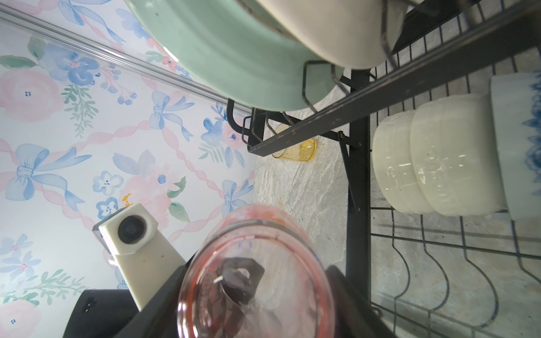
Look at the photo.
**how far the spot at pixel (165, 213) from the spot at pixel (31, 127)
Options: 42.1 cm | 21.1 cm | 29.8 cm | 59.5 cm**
42.1 cm

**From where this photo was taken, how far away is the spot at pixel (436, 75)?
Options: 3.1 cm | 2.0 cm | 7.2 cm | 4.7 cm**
7.2 cm

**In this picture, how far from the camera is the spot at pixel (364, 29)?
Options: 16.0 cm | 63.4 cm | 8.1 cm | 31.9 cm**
8.1 cm

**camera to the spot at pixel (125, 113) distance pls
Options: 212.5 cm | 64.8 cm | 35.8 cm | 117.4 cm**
64.8 cm

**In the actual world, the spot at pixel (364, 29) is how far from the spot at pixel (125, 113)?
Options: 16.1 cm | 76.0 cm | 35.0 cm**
76.0 cm

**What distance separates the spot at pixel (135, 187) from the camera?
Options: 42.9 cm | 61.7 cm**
61.7 cm

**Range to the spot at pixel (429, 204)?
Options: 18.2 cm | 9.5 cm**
18.2 cm

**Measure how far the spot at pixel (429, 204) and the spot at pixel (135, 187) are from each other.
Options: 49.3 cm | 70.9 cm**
70.9 cm

